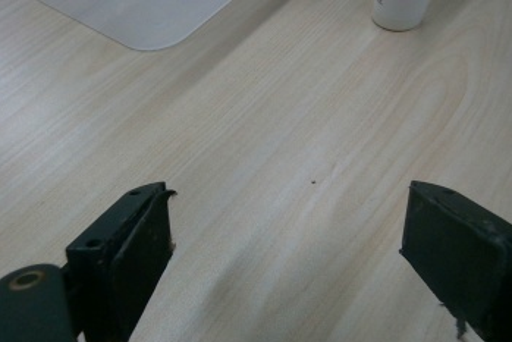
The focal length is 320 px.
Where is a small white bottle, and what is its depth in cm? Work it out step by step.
Position in the image: (398, 13)
Edges: (373, 15), (423, 15)
Apparent size = 423 - 373 = 50 px
Actual size ~ 2.9 cm
Distance = focal length * actual size / apparent size = 320 * 2.9 / 50 = 18.6 cm
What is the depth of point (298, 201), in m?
0.145
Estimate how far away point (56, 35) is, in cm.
21.9
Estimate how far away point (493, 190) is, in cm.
13.9
